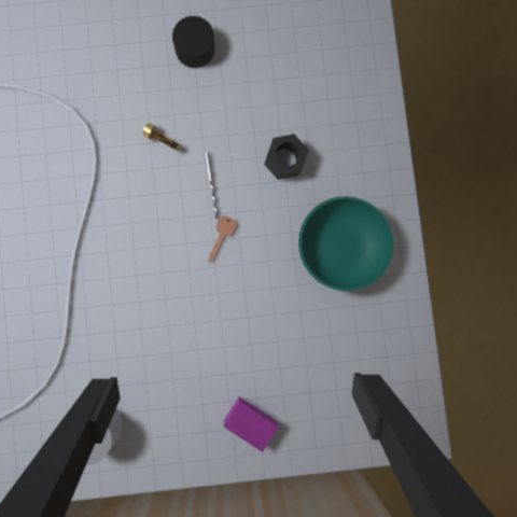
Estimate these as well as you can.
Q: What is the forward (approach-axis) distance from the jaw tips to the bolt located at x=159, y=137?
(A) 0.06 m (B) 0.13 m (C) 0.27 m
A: (C) 0.27 m
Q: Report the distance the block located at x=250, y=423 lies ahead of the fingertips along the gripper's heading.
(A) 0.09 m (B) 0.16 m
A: (B) 0.16 m
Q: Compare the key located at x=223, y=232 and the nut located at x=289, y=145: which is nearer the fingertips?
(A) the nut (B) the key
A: (B) the key
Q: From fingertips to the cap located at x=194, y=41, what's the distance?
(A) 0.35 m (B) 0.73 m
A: (A) 0.35 m
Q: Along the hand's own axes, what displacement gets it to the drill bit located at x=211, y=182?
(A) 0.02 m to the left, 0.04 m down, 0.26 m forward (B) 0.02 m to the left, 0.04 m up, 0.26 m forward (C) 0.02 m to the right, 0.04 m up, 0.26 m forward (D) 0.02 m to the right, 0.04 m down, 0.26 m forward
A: (B) 0.02 m to the left, 0.04 m up, 0.26 m forward
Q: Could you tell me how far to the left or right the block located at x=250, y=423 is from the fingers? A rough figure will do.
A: 0.02 m to the right
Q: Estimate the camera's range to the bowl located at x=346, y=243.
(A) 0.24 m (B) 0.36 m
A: (B) 0.36 m
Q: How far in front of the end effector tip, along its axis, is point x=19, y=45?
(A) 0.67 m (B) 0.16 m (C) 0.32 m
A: (C) 0.32 m
